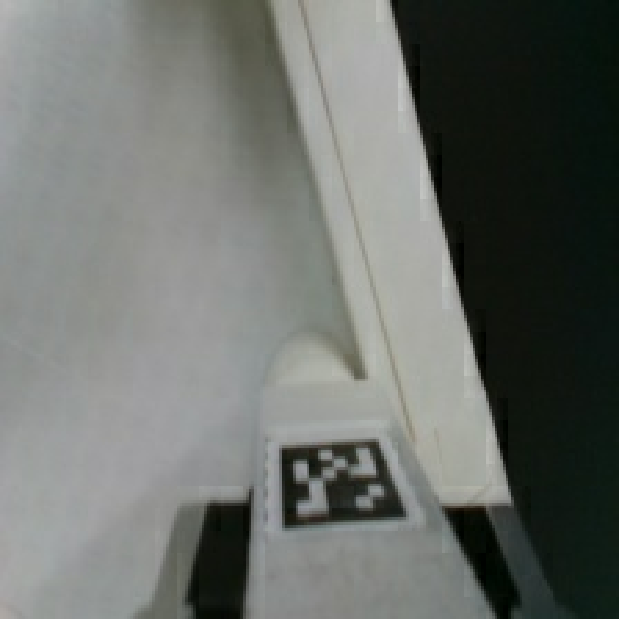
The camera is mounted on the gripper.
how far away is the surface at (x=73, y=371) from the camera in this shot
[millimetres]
From the viewpoint of this photo, the surface at (x=73, y=371) is 137 mm away.
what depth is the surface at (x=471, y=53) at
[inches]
Along the camera's viewing axis, the surface at (x=471, y=53) is 5.6 in out.
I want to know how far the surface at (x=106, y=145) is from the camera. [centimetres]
Looking through the camera, the surface at (x=106, y=145) is about 13.2 cm away.
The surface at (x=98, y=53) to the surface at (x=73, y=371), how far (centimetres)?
The surface at (x=98, y=53) and the surface at (x=73, y=371) sit about 5.5 cm from each other.
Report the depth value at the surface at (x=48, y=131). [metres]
The range from the camera to the surface at (x=48, y=131) is 0.131 m.
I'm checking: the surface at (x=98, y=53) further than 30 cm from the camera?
No.
